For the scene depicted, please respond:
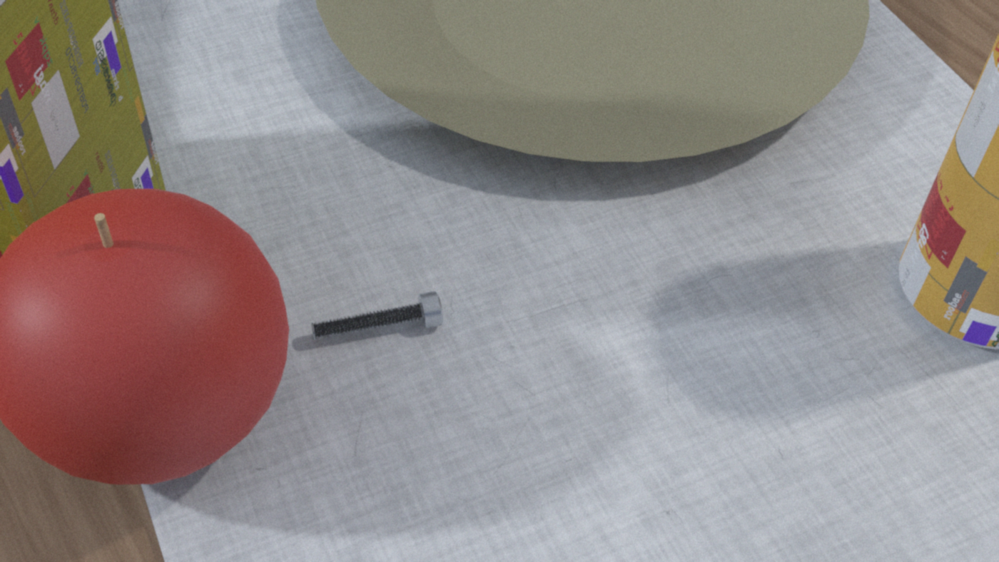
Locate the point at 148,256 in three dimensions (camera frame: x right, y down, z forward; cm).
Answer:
(-9.0, -0.6, 30.8)

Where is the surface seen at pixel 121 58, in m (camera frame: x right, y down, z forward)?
(-0.116, -0.069, 0.372)

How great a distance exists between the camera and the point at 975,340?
388mm

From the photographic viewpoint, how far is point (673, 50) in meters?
0.48

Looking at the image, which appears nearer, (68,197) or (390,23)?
(68,197)

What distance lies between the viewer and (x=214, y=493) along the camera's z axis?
351 mm

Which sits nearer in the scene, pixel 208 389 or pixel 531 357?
pixel 208 389

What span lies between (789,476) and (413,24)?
232 mm

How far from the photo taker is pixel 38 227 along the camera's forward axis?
32.0 cm

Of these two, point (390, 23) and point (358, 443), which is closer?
point (358, 443)

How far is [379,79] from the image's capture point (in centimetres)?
44.1

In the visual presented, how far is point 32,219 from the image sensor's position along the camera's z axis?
1.131ft

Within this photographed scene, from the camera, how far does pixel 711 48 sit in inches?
18.95

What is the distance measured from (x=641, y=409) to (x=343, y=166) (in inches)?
5.66

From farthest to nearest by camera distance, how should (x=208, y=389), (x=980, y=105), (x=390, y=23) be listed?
(x=390, y=23)
(x=980, y=105)
(x=208, y=389)

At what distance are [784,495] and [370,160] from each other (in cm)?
18.9

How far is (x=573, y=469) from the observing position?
0.36m

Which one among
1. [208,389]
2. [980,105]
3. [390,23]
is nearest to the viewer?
[208,389]

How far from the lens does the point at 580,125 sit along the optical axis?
1.440 feet

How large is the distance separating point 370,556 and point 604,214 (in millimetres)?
152

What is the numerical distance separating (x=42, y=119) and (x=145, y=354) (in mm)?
84

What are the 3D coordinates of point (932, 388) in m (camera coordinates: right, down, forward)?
(0.137, 0.034, 0.383)

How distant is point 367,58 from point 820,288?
18.4 centimetres
